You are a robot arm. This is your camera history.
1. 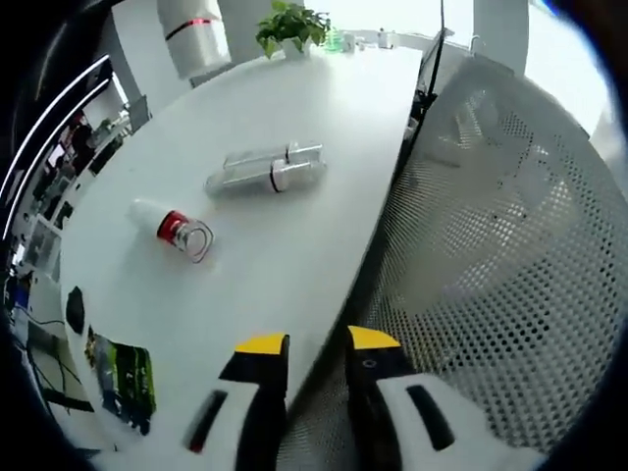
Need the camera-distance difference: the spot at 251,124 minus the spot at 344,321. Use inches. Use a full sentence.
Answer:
Relative to the camera, the spot at 251,124 is deeper than the spot at 344,321 by 7.0 inches.
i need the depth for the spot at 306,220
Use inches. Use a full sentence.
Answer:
From the lens, the spot at 306,220 is about 7.8 inches away.
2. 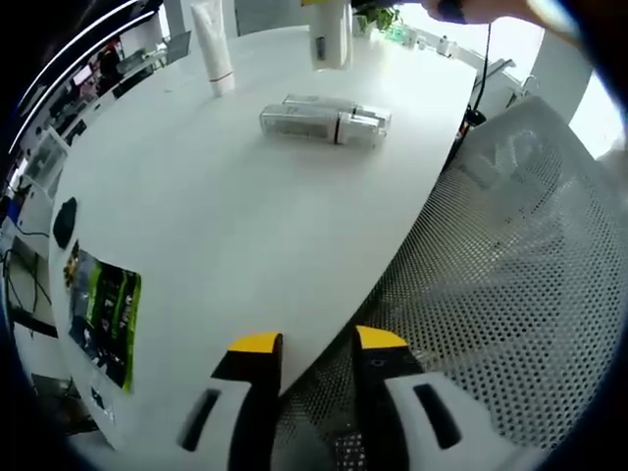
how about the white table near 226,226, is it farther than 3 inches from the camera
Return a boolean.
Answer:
true
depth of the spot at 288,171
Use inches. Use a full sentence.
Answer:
Looking through the camera, the spot at 288,171 is about 7.2 inches away.
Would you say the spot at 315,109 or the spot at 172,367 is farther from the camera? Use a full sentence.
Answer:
Between the spot at 315,109 and the spot at 172,367, the one lying at greater depth is the spot at 315,109.
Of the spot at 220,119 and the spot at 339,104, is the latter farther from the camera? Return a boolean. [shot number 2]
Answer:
false
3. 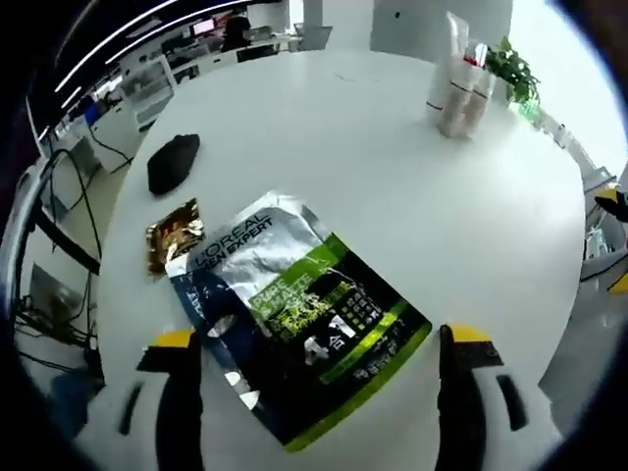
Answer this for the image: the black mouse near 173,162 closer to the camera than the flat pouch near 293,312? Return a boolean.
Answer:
false
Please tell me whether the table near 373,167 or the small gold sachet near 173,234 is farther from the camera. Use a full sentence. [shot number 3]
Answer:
Of the pair the table near 373,167 and the small gold sachet near 173,234, the one farther out is the table.
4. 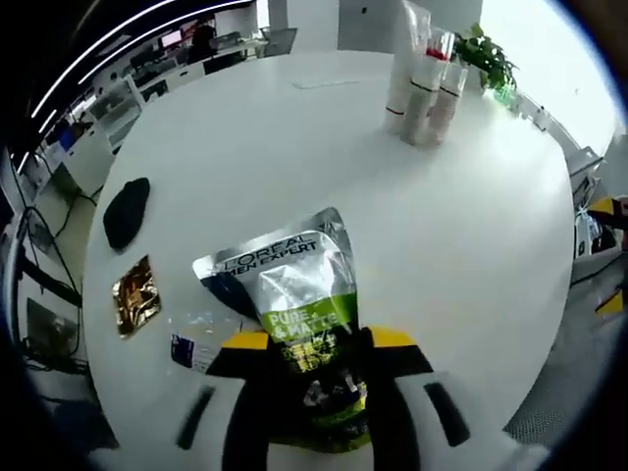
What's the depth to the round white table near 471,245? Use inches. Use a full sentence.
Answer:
Relative to the camera, the round white table near 471,245 sits at a depth of 6.1 inches.
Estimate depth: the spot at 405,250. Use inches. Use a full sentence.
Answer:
Measured from the camera, the spot at 405,250 is 6.0 inches away.
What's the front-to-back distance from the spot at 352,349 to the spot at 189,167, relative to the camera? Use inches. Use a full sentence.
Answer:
The front-to-back separation from the spot at 352,349 back to the spot at 189,167 is 4.9 inches.
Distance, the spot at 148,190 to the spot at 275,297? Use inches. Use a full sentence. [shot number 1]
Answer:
The spot at 148,190 and the spot at 275,297 are 13.2 inches apart.
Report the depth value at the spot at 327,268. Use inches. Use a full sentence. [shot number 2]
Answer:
The spot at 327,268 is at a depth of 5.7 inches.
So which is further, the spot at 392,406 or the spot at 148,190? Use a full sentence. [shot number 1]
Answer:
Between the spot at 148,190 and the spot at 392,406, the one that lies farther from the camera is the spot at 148,190.
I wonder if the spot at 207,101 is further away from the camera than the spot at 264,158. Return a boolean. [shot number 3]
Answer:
true
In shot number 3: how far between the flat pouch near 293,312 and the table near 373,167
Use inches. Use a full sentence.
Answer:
distance from the flat pouch near 293,312 to the table near 373,167 is roughly 6.0 inches
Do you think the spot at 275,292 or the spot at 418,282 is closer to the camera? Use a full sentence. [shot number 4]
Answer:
Out of the spot at 275,292 and the spot at 418,282, closest to the camera is the spot at 275,292.
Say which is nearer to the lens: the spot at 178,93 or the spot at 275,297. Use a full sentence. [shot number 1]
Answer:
Between the spot at 178,93 and the spot at 275,297, the one closer to the camera is the spot at 275,297.
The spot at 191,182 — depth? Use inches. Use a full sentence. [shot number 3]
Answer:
The spot at 191,182 has a depth from the camera of 7.4 inches.
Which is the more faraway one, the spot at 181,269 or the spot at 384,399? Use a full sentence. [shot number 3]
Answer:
Of the spot at 181,269 and the spot at 384,399, the one farther from the camera is the spot at 181,269.
